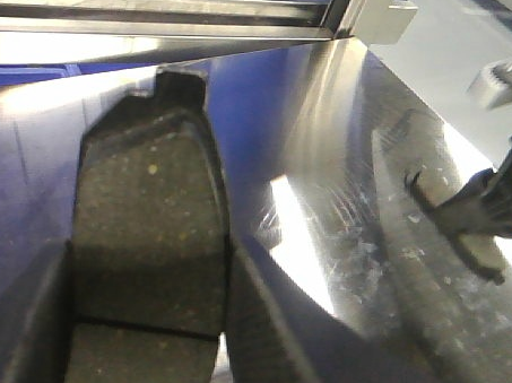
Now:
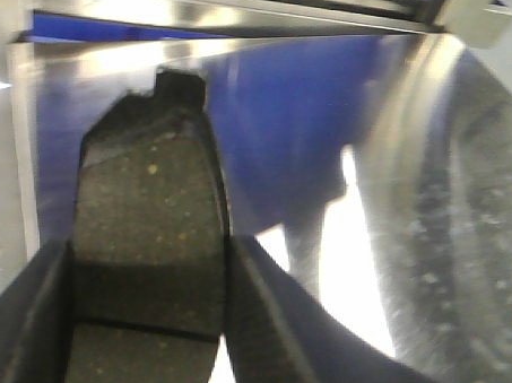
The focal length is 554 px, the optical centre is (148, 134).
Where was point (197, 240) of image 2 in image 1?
moved
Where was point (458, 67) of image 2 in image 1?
[368, 75]
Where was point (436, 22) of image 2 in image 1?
[341, 25]
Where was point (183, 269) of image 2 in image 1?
moved
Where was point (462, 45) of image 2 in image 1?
[370, 50]
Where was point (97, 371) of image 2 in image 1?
moved
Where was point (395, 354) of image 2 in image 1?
out of view
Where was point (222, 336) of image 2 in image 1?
on the gripper
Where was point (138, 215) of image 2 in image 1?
moved
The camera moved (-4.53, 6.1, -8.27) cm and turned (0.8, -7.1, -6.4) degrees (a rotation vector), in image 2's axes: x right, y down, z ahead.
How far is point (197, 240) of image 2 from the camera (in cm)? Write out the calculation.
Match in image 1: it moved, so can't triangulate
Estimated depth: about 11.2 cm
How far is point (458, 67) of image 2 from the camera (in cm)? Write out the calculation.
Match in image 1: (368, 75)
Lens distortion: small
With the camera's turn undone = (368, 75) rotated by (-0.8, 7.1, 6.4) degrees = (457, 110)
Parallax in y = 110 - 67 = 43 px
Pixels from centre = 110 - 134 = -24 px
Depth = (focal length * move down - pixels from centre * move ahead) / parallax = (554 * 6.1 - (-24) * (-8.27)) / 43 = (3379.4 - 198.48) / 43 = 3180.92 / 43 = 74.0 cm
